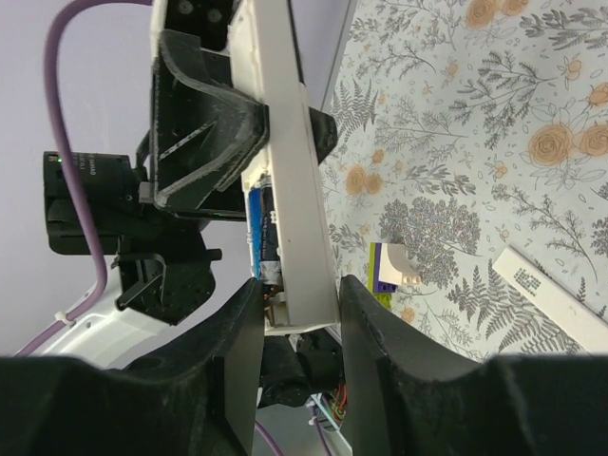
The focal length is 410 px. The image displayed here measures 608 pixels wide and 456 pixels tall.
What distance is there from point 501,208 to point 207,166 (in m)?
0.347

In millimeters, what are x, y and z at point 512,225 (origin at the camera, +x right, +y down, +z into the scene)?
(209, -2, 409)

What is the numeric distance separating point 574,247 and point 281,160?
325 mm

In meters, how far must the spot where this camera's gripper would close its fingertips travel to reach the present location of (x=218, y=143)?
0.070

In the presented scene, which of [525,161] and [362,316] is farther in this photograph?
[525,161]

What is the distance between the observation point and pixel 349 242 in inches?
24.48

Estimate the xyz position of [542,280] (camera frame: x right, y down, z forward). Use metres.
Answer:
(0.222, 0.049, 0.377)

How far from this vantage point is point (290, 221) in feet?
0.481

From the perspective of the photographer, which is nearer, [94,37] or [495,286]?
[495,286]

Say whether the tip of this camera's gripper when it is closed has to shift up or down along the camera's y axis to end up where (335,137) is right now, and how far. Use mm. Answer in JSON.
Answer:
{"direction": "up", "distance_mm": 56}

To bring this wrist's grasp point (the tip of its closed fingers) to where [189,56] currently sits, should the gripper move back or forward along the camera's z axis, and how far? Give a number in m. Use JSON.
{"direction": "forward", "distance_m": 0.065}

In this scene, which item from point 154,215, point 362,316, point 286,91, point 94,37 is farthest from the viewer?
point 94,37

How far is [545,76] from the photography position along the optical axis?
39.2 cm

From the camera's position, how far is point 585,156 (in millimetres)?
358

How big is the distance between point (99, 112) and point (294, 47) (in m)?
0.541

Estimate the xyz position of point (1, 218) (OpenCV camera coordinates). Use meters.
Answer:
(-0.446, -0.013, 0.602)

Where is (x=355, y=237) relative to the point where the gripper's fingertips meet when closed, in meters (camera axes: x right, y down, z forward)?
(0.077, -0.005, 0.459)

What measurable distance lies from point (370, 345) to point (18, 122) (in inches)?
25.92

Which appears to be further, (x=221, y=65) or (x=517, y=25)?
(x=517, y=25)

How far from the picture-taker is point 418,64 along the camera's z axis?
52.8cm

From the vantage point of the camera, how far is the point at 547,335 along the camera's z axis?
1.228ft

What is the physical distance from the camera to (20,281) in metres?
0.646

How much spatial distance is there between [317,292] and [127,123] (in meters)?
0.599

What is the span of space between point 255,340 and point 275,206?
0.063m

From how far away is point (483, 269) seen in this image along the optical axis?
433 millimetres

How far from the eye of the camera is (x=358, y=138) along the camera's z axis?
0.618m

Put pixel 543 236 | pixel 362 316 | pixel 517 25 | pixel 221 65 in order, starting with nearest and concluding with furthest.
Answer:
pixel 362 316 → pixel 221 65 → pixel 543 236 → pixel 517 25
